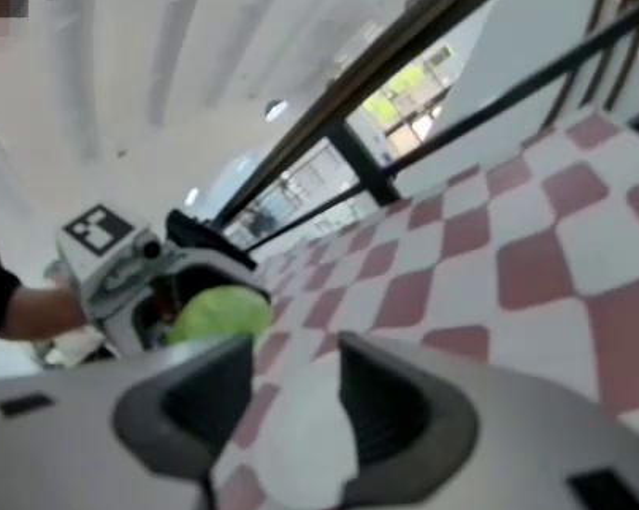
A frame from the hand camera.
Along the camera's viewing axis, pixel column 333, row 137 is 53.9cm out.
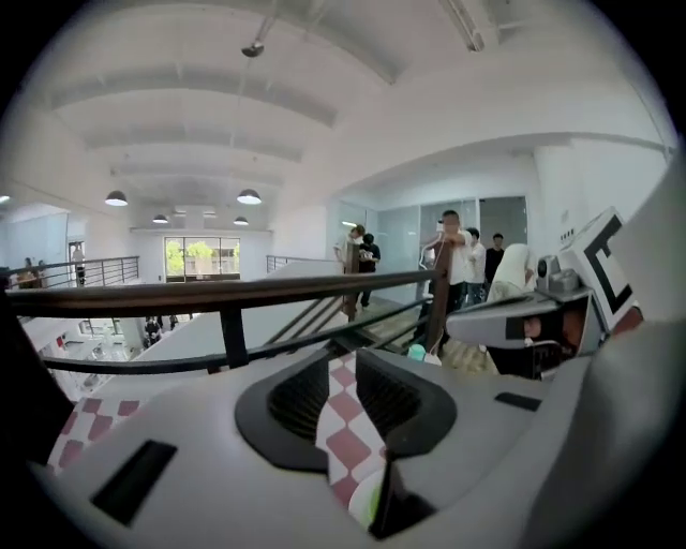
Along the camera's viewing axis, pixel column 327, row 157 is 279.3cm out.
